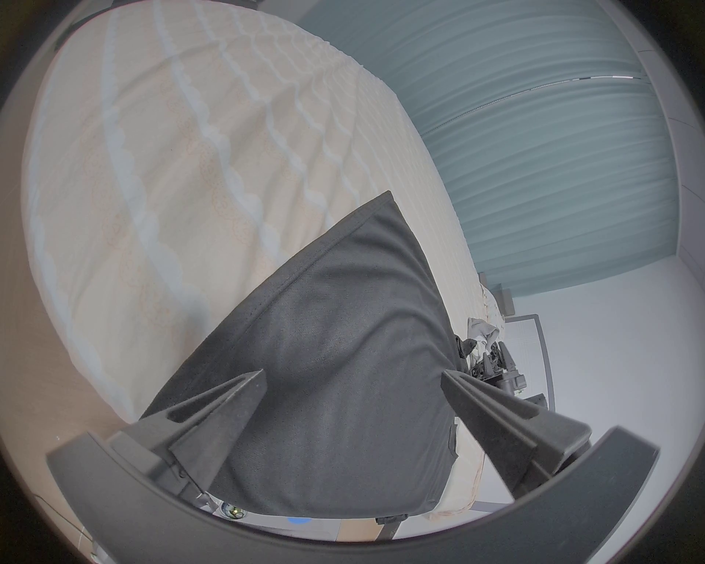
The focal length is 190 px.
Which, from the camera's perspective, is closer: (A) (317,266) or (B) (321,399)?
(B) (321,399)

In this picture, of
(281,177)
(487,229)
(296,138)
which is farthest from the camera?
(487,229)

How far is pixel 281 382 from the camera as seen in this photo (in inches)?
4.80

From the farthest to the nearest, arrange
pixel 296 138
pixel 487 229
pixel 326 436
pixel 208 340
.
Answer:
1. pixel 487 229
2. pixel 296 138
3. pixel 326 436
4. pixel 208 340

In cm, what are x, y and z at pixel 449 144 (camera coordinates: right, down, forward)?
(71.5, -102.4, 113.4)

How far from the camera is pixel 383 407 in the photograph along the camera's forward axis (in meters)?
0.202

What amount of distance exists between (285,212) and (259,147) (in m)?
0.073

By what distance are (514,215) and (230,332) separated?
186.6 centimetres

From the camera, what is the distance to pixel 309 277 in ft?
0.536

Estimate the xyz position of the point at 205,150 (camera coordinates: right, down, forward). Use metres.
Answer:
(-0.114, -0.101, 0.105)

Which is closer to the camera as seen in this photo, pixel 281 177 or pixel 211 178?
pixel 211 178

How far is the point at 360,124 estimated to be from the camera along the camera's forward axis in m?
0.331

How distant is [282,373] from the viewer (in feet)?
0.409

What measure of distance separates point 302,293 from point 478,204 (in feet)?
5.534

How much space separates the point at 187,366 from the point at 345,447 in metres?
0.157

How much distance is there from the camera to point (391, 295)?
260 millimetres

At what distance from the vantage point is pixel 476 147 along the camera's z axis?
3.471 ft

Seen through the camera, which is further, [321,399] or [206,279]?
[321,399]

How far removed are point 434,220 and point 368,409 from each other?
0.588 m

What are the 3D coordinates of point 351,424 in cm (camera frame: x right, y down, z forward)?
(-0.1, 14.0, 16.1)

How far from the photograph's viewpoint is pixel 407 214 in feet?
1.301

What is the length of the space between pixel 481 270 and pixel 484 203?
67.0 cm

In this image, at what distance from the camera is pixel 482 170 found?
3.741 feet
